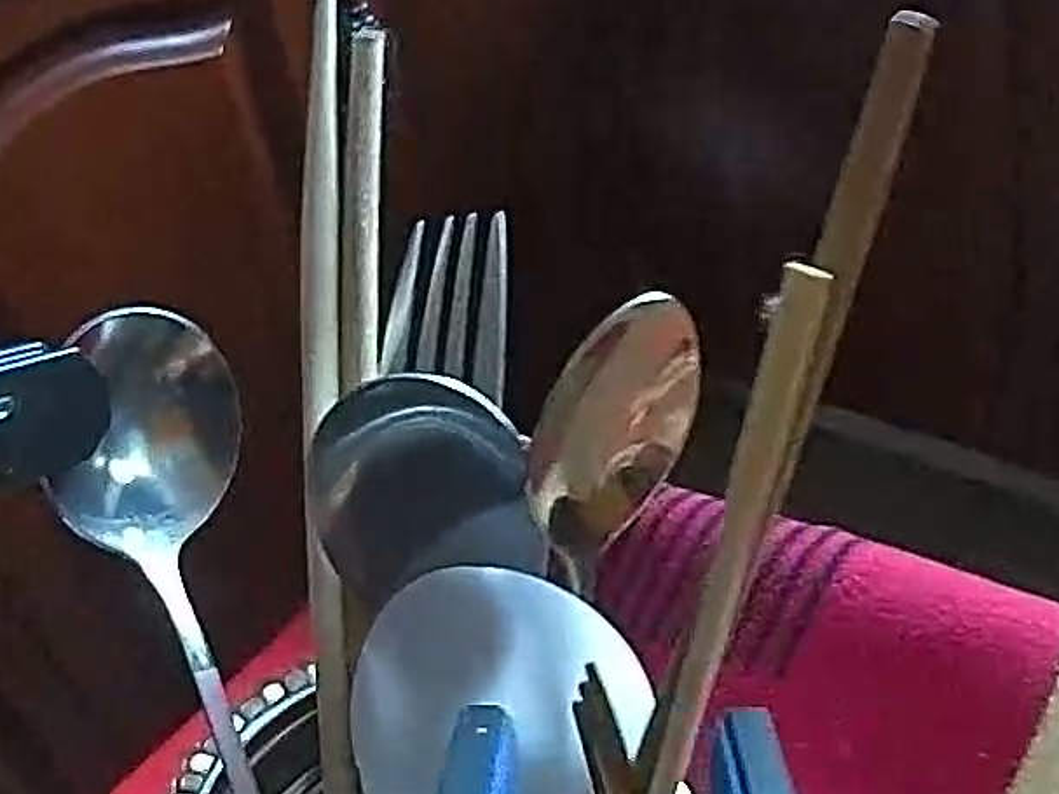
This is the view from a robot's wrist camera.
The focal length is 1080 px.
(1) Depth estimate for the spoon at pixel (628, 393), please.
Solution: 0.163 m
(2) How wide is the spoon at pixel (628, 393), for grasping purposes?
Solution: 0.023 m
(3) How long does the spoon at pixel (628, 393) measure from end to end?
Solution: 0.041 m
